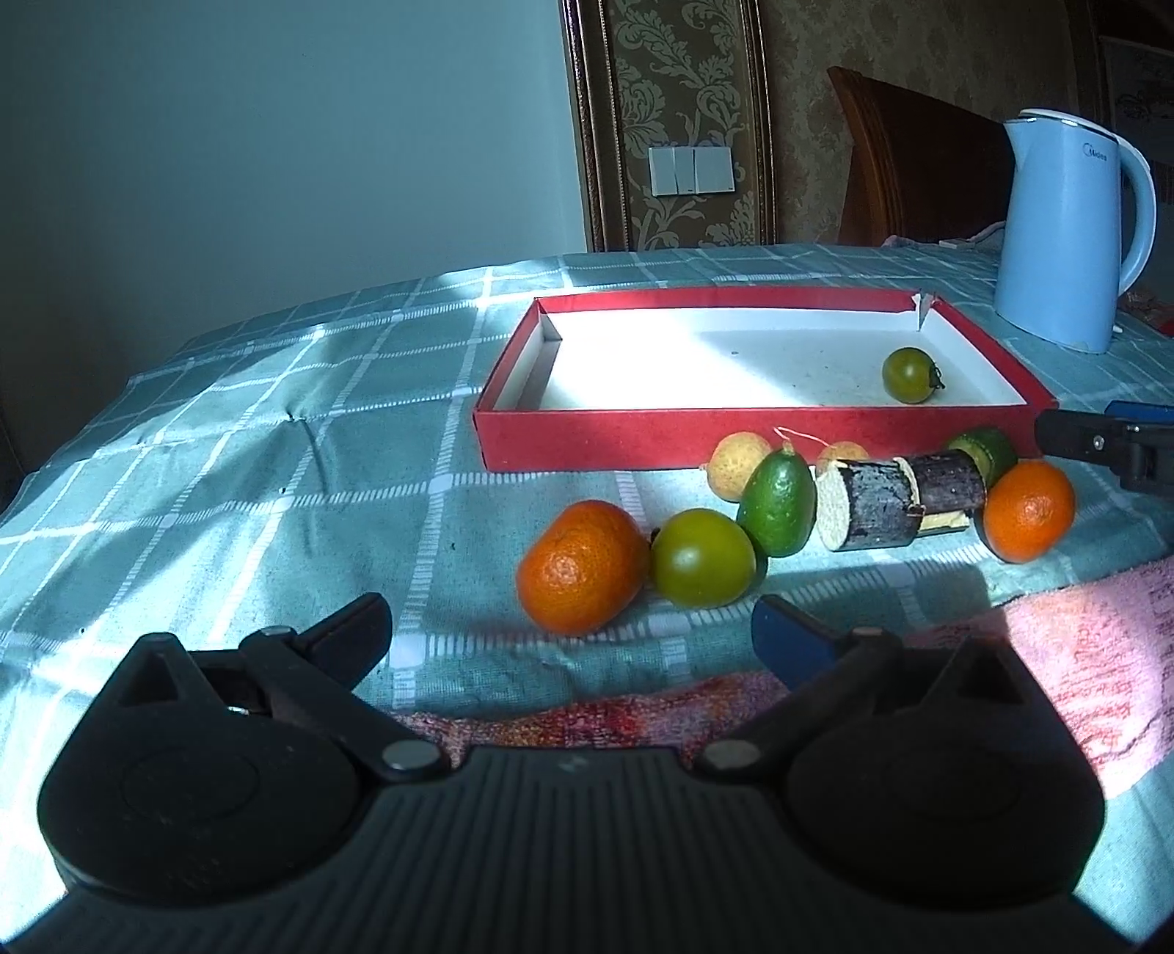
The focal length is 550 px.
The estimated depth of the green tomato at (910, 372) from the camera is 27.0 cm.
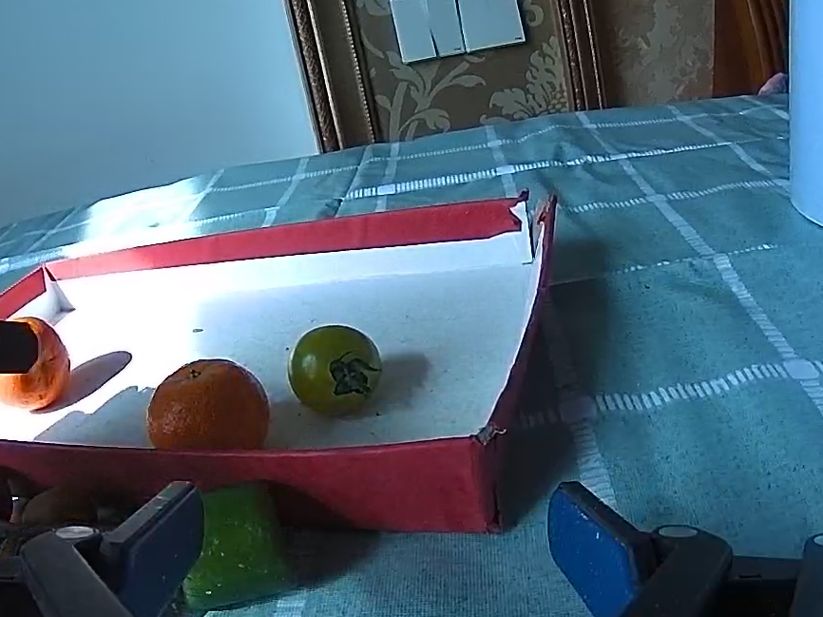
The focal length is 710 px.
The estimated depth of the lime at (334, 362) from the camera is 25.4 cm.
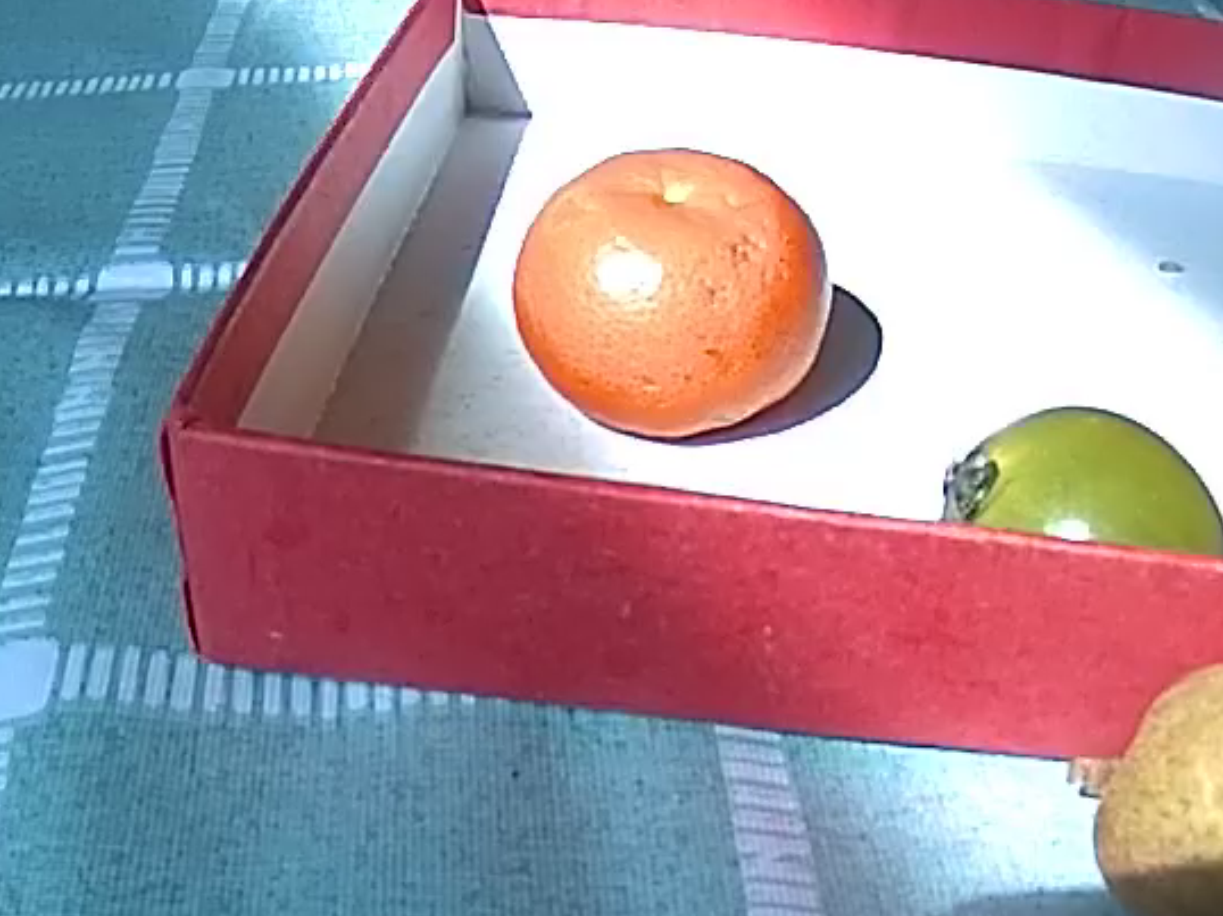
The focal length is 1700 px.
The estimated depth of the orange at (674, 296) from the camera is 22.0 cm.
